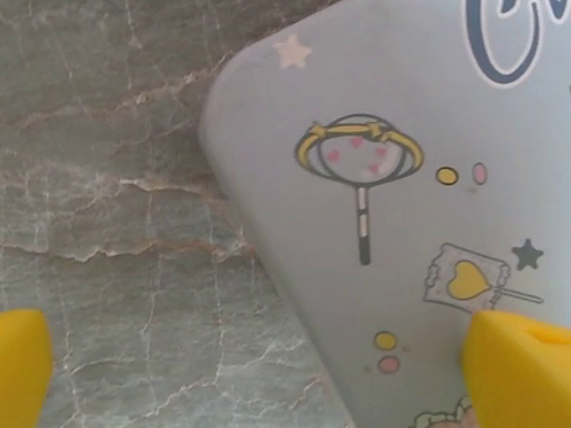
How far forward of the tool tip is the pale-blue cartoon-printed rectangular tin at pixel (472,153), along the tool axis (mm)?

~25mm

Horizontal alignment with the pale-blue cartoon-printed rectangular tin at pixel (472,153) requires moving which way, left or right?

right

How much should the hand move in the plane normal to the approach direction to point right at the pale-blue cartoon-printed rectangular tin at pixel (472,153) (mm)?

43mm to the right / 24mm up

